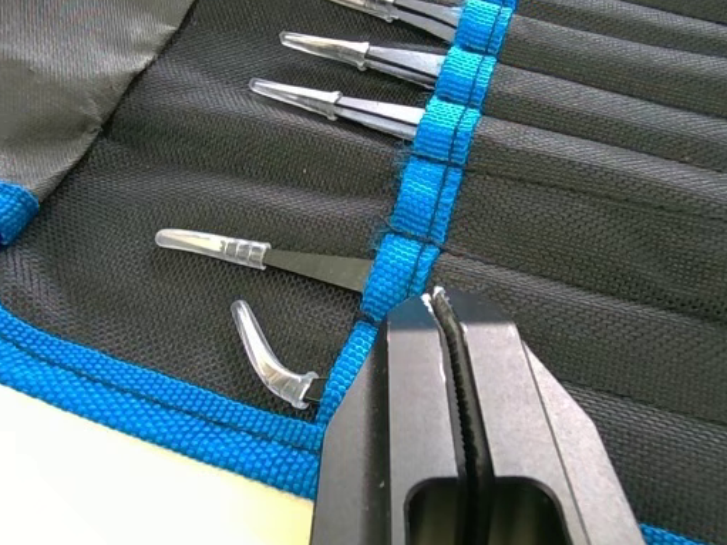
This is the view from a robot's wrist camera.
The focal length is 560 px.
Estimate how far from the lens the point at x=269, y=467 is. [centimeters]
9.6 centimeters
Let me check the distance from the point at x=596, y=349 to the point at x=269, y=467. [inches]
2.6 inches
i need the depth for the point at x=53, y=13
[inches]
5.5 inches
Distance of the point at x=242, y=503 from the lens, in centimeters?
9.6 centimeters
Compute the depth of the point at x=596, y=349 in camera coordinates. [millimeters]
106 millimeters
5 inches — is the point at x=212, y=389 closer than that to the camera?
yes
